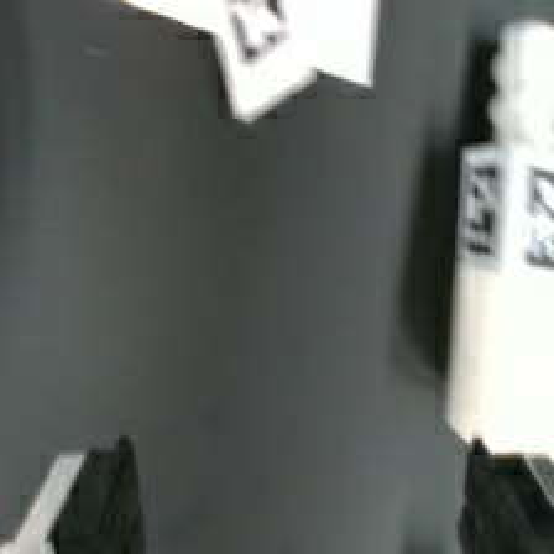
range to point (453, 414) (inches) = 6.6
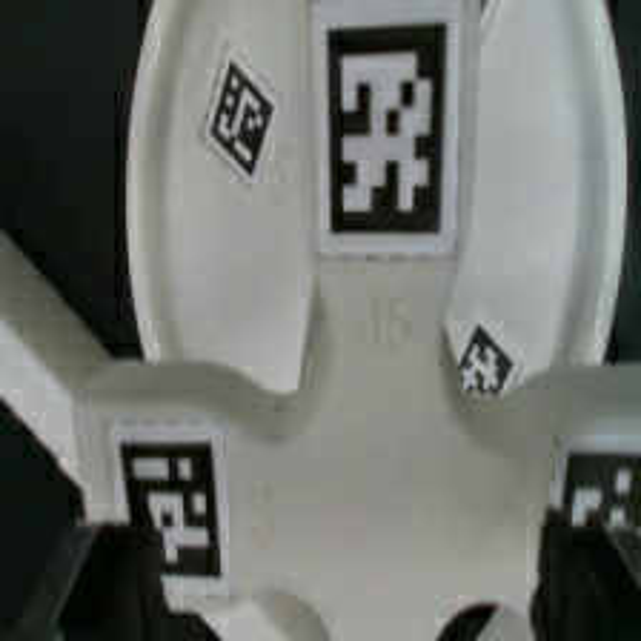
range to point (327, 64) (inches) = 3.0
